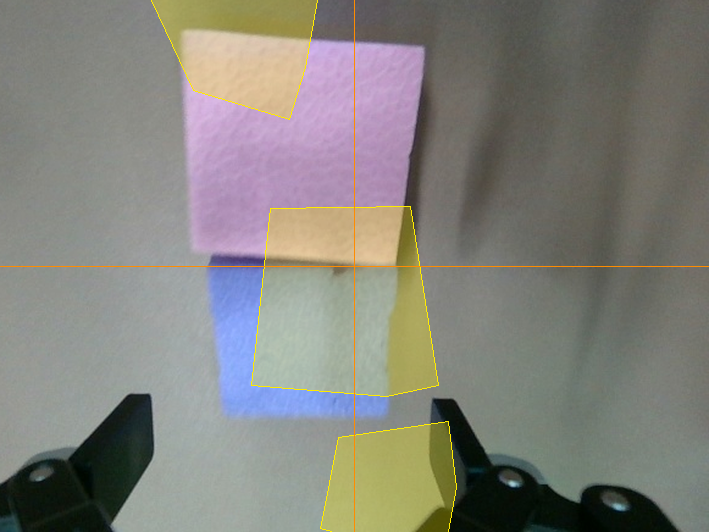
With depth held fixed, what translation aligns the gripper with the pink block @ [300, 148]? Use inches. Right 0 inches, up 4 inches
